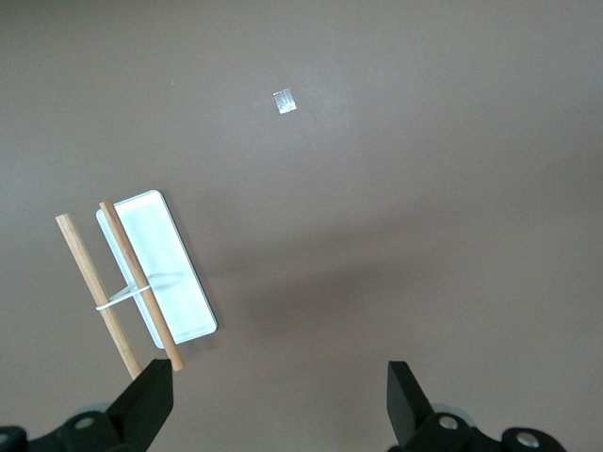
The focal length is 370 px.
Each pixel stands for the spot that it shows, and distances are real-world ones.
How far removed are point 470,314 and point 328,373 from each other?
0.245 metres

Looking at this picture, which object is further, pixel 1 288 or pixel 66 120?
pixel 1 288

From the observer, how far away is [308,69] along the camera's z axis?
0.506 m

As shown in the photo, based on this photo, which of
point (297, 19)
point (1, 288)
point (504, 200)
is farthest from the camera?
point (1, 288)

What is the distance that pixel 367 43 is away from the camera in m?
0.499

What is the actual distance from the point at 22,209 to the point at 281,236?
39.7 centimetres

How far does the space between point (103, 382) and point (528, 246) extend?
2.339 ft

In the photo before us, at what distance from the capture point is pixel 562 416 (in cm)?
59.8

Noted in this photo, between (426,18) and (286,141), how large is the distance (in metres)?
0.252

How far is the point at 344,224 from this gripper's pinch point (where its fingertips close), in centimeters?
39.5

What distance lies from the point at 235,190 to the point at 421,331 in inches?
14.31

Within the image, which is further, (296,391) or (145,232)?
(296,391)

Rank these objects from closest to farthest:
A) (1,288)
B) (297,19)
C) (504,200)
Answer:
1. (297,19)
2. (504,200)
3. (1,288)

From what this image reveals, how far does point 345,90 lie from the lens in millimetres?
511

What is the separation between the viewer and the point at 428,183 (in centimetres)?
53.2

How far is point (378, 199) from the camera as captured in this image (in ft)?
1.765

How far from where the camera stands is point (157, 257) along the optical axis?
556 mm

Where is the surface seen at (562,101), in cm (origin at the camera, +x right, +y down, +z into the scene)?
(36.3, -18.1, 50.8)

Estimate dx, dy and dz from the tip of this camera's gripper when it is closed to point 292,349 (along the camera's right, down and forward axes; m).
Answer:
(-0.009, 0.130, 0.421)

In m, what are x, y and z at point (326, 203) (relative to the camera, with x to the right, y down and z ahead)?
(0.032, -0.039, 0.541)

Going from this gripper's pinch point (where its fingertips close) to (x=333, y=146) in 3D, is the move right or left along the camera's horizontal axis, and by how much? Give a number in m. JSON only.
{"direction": "right", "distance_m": 0.051}

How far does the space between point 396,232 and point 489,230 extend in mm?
140

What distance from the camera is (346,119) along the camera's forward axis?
51.8 cm

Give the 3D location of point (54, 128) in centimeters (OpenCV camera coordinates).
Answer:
(-36.5, -14.8, 52.8)

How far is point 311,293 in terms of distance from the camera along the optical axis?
1.860 ft

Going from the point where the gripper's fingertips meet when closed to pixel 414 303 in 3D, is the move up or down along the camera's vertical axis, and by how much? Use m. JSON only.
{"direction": "down", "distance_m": 0.052}

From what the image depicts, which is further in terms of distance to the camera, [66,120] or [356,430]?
[356,430]
